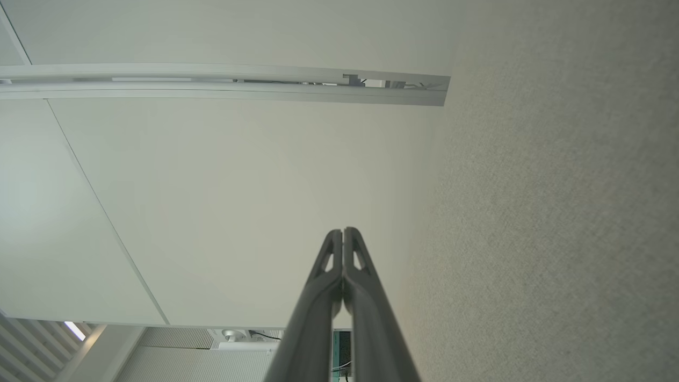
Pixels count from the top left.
<question>I want the one farther from the camera, the surface at (513,195) or the surface at (136,28). Use a full sentence.</question>
<answer>As for the surface at (513,195) and the surface at (136,28), the farther away is the surface at (136,28).</answer>
<question>Could you tell me how far apart the surface at (513,195) and the surface at (96,158) really are? Use a full sentence.</question>
<answer>Measured point to point, the surface at (513,195) and the surface at (96,158) are 815 mm apart.</answer>
<question>depth of the surface at (96,158)
Use a full sentence.</question>
<answer>The surface at (96,158) lies at roughly 611 mm from the camera.</answer>
<question>What's the range from the camera to the surface at (99,273)? Use a full sentence.</question>
<answer>In camera coordinates, the surface at (99,273) has a depth of 779 mm.</answer>
<question>What's the z-distance of the surface at (565,362) from the camera? Use a full sentence.</question>
<answer>The surface at (565,362) appears at a camera distance of 145 mm.</answer>
